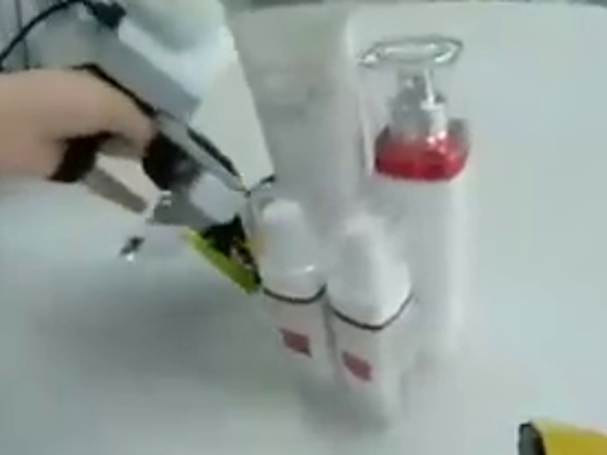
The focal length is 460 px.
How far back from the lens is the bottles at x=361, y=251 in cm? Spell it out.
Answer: Seventeen centimetres
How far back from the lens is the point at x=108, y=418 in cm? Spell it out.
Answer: Twenty-five centimetres
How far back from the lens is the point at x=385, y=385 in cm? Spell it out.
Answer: Twenty centimetres
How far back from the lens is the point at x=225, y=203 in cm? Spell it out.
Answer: Twenty-seven centimetres
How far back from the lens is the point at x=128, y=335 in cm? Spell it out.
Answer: Thirty-one centimetres
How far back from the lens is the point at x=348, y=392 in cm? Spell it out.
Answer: Twenty-two centimetres
